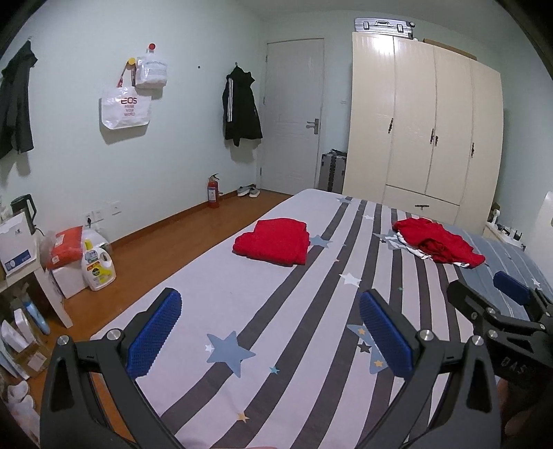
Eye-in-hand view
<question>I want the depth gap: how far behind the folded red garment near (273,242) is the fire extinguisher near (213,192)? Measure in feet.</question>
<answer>~5.0 feet</answer>
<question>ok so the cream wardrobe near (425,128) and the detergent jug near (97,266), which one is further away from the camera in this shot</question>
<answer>the cream wardrobe</answer>
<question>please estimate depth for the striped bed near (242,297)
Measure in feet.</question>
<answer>~1.7 feet</answer>
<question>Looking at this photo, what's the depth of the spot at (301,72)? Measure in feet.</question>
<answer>~7.0 feet</answer>
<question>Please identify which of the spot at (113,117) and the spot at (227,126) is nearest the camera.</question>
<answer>the spot at (113,117)</answer>
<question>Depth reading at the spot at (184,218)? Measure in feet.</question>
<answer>~6.7 feet</answer>
